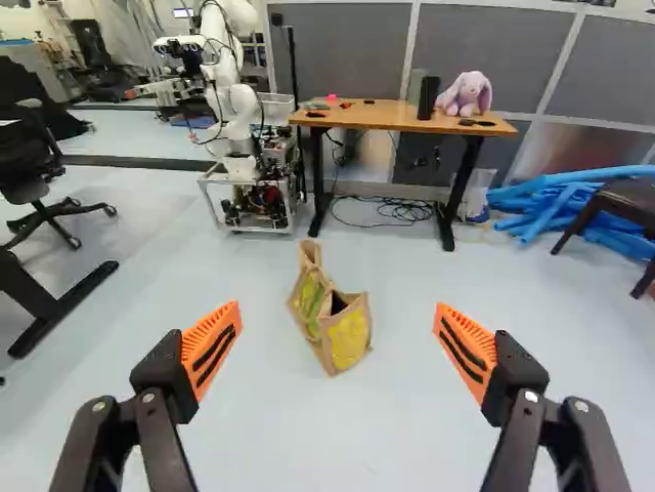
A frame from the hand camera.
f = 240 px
distance camera to the point at 475,338 (meters): 0.14
distance camera to the point at 334,290 (meters): 0.92
distance camera to the point at 307,237 (meters): 1.62
distance camera to the point at 83,91 (meters): 5.12
distance camera to the point at 451,242 (meters): 1.53
distance camera to the point at 125,119 (meters): 4.08
